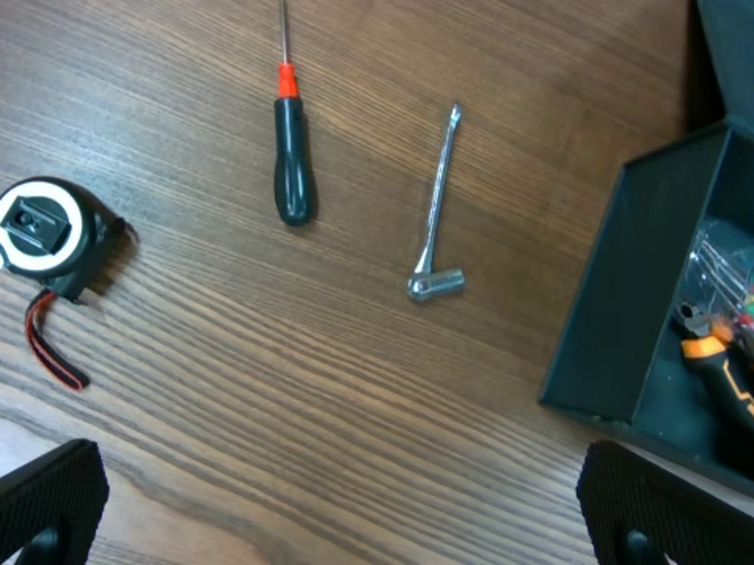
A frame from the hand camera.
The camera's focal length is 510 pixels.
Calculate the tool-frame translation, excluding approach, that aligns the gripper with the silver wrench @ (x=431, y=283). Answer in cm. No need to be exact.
Move 5 centimetres right and 6 centimetres down.

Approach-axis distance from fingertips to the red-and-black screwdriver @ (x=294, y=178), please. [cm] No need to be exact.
That'd be 22 centimetres.

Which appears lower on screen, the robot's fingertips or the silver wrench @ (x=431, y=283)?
The robot's fingertips are lower in the camera image.

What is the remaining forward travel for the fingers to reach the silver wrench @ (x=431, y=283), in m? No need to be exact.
Around 0.21 metres forward.

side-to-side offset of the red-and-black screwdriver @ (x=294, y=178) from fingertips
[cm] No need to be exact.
Should be 3 centimetres left.

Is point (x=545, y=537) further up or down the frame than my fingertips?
In the frame, point (x=545, y=537) appears further down.

